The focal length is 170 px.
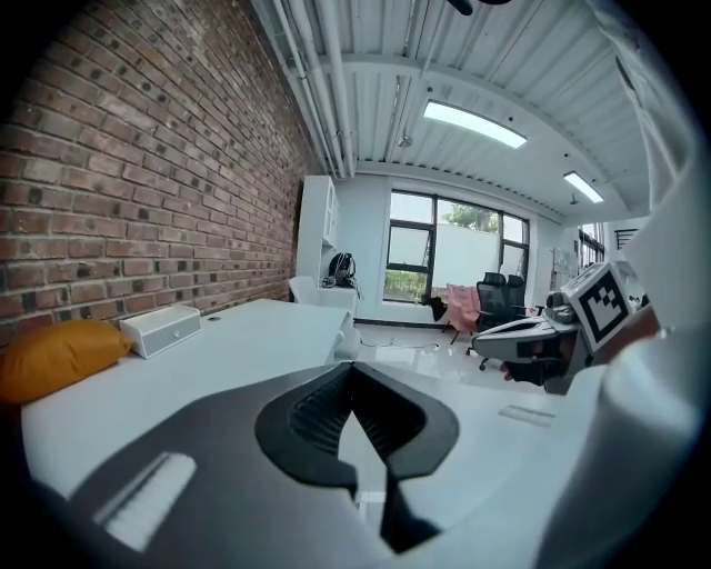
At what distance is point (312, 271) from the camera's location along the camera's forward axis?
62.99 inches

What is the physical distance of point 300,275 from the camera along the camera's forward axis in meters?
1.610

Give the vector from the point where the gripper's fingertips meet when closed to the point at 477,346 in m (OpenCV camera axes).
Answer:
(0.147, 0.025, 0.062)

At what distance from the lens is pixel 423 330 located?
277.6cm

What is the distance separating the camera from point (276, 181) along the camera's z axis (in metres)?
1.116

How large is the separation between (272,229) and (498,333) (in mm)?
1390

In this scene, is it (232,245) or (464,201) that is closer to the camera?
(232,245)

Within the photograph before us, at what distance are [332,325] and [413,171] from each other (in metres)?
3.109

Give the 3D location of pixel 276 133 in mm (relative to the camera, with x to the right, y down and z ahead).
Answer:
(-556, -1109, 938)

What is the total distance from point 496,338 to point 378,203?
9.931 feet

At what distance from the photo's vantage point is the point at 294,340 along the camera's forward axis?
1.825 feet

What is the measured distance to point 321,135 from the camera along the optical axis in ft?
5.108

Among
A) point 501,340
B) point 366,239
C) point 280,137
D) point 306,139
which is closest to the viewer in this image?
point 501,340

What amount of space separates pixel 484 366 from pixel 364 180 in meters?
3.325

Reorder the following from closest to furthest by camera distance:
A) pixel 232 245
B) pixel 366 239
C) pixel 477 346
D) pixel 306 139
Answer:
1. pixel 477 346
2. pixel 232 245
3. pixel 306 139
4. pixel 366 239

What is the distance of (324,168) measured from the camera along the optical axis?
2399 millimetres

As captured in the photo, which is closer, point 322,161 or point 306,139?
point 306,139

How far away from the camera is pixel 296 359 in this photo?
17.39 inches

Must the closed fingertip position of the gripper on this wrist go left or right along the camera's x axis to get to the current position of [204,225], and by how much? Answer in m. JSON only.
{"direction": "left", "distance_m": 0.660}

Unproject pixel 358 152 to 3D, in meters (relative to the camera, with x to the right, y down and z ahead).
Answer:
(0.120, -2.184, 2.394)

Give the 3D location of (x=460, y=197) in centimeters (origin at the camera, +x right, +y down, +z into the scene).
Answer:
(224.2, -176.6, 287.0)

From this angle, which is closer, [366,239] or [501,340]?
[501,340]

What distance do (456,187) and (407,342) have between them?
3039 mm

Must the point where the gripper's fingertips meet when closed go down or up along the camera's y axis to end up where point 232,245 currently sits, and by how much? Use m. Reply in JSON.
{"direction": "up", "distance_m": 0.262}

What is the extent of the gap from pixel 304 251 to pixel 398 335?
1.901 meters

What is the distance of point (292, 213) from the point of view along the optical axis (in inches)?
59.84

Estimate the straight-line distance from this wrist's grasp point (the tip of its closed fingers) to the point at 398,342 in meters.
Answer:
2.387
